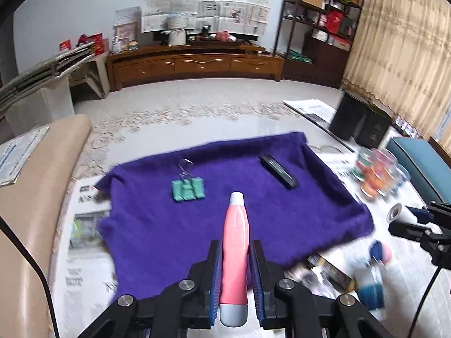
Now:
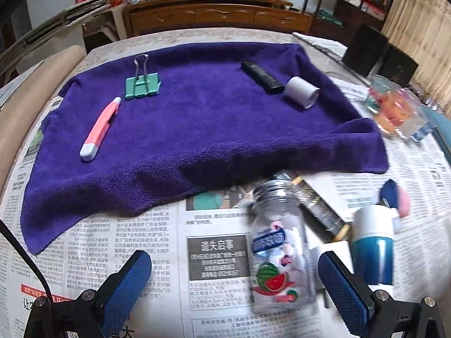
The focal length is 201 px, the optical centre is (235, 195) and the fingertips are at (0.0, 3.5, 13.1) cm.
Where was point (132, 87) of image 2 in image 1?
[180, 190]
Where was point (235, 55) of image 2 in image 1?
[253, 149]
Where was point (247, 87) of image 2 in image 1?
[270, 184]
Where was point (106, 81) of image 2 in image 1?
[144, 177]
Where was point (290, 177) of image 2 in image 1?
[317, 259]
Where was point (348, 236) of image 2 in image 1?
[355, 288]
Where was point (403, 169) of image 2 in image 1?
[384, 223]
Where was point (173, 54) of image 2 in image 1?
[204, 151]
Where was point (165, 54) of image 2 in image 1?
[197, 152]
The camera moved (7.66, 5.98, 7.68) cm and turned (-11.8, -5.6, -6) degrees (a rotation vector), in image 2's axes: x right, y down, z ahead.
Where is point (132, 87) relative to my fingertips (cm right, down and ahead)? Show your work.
Match in image 1: (180, 190)
Lens distortion: too large to triangulate
Depth ~ 19.0 cm
Right of the camera ~ -12.1 cm
Down from the camera ~ -12.9 cm
From the fingertips = (right, down, depth) - fingertips = (-12.1, -12.9, 19.0) - (0.0, 3.5, 13.1) = (-12.1, -16.4, 5.9) cm
Would the fingertips close on that exact spot? no
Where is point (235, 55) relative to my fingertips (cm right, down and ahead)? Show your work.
Match in image 1: (253, 149)
Lens distortion: too large to triangulate
Depth ~ 23.7 cm
Right of the camera ~ 0.1 cm
Down from the camera ~ -20.1 cm
From the fingertips = (right, down, depth) - fingertips = (0.1, -20.1, 23.7) - (0.0, 3.5, 13.1) = (0.1, -23.6, 10.6) cm
Would the fingertips close on that exact spot? no
